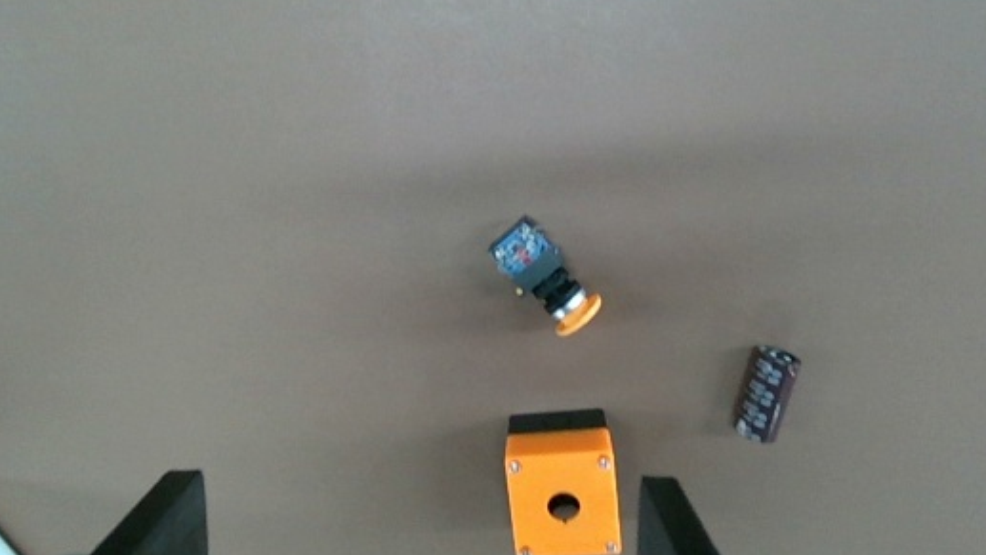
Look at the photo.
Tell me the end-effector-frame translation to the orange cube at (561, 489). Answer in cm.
right by 6.9 cm, then down by 15.1 cm, then forward by 30.7 cm
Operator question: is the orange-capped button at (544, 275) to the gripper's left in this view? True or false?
false
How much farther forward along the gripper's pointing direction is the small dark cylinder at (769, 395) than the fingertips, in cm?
32.4 cm
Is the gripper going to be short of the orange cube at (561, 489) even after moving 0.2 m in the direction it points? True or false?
true
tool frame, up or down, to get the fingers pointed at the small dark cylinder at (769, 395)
down
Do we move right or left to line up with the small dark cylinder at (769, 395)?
right
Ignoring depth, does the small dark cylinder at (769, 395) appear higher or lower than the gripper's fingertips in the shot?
higher
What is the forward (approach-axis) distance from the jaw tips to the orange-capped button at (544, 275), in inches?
12.9 in
